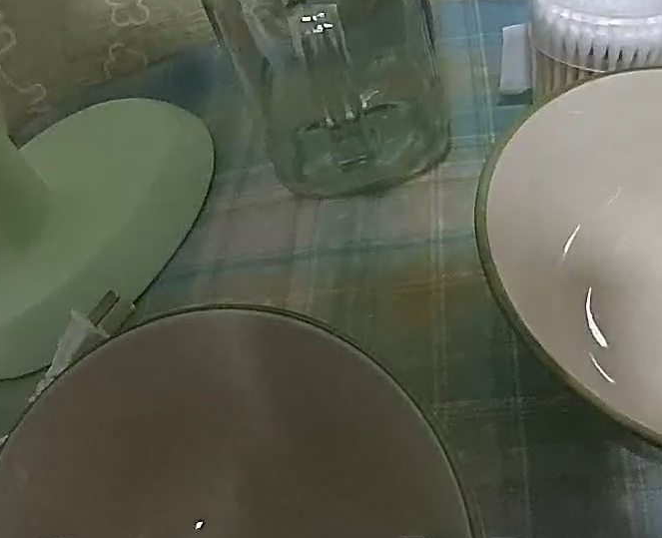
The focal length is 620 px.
<question>Give me the depth of point (474, 391).</question>
<answer>187mm.</answer>
<question>Is it point (142, 141) or point (411, 294) that's farther from the camera?</question>
<answer>Point (142, 141) sits farther back.</answer>
<question>Point (36, 345) — depth?</question>
<answer>Roughly 249mm from the viewpoint.</answer>
<question>How far from the camera would you say point (335, 84) is?</question>
<answer>The camera is 200mm from point (335, 84).</answer>
<question>Could you estimate how far point (1, 307) is from the camera?</question>
<answer>It's about 258mm away.</answer>
